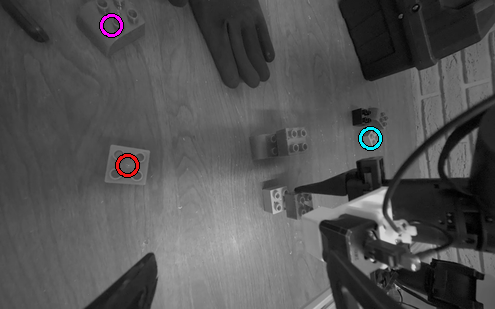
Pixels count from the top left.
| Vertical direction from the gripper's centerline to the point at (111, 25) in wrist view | up |
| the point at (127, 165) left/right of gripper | left |
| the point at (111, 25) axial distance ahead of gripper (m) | 0.130 |
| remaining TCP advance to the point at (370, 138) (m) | 0.302 |
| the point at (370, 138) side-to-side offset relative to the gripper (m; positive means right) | +0.283 |
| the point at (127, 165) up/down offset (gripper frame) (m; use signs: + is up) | +0.010 |
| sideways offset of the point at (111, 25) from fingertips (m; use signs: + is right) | -0.121 |
